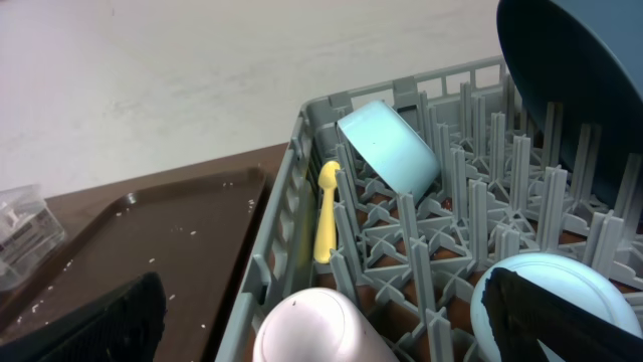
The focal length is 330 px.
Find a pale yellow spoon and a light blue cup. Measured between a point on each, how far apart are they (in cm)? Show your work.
Pale yellow spoon: pixel (327, 236), depth ≈ 33.0 cm
Light blue cup: pixel (385, 140), depth ≈ 30.2 cm
Offset in the image plane ≈ 10.8 cm
Depth offset = 33.0 - 30.2 = 2.8 cm
Total distance = √(offset in the image plane² + depth offset²) = √(10.8² + 2.8²) = 11.2 cm
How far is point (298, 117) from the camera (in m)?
0.44
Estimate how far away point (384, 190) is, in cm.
39.5
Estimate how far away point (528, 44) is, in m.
0.30
